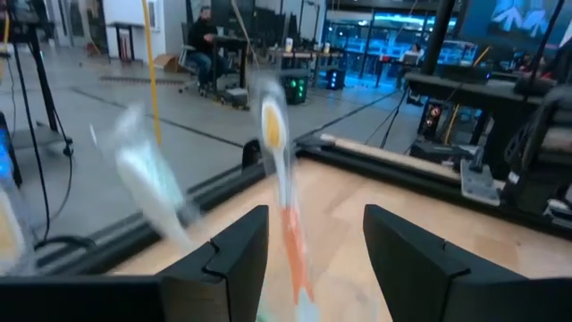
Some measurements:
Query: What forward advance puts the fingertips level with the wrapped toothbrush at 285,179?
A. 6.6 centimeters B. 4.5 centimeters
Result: A.
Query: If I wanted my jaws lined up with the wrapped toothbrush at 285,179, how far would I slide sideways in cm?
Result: 1.2 centimeters to the left
